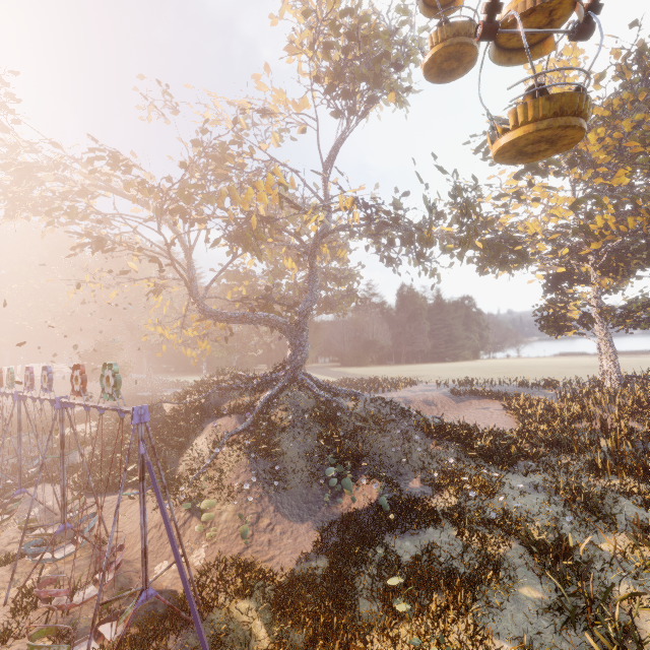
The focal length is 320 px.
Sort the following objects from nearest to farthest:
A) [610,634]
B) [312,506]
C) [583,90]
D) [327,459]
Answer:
[583,90] < [610,634] < [312,506] < [327,459]

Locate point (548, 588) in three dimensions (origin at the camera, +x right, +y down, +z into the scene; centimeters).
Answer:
(591, 695, 857)

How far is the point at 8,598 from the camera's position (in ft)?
35.0

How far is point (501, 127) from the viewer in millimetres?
6891

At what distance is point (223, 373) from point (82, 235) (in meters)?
18.7

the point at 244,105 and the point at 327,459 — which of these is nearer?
the point at 327,459

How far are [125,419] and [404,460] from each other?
27.3 m

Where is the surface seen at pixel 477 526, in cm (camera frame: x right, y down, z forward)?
(572, 754, 1216)

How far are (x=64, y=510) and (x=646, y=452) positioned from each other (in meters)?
26.3

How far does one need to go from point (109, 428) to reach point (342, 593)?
28.1 m

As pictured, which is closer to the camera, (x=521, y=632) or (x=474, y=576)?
(x=521, y=632)

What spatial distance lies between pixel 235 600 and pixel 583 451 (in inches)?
738

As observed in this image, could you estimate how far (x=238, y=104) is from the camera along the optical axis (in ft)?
76.5

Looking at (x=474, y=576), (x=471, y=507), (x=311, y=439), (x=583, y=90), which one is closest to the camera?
(x=583, y=90)

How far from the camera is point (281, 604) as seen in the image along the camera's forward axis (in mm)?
9609

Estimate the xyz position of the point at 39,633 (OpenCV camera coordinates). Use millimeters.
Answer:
(-6996, 7543, 7953)

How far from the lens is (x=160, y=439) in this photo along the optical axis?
20500mm

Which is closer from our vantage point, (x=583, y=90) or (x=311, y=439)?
(x=583, y=90)

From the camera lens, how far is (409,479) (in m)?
16.6

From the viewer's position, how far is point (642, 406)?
909 inches

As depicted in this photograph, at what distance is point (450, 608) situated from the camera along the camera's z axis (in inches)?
325

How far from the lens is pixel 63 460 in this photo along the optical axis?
38.1 ft

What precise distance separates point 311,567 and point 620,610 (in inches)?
343
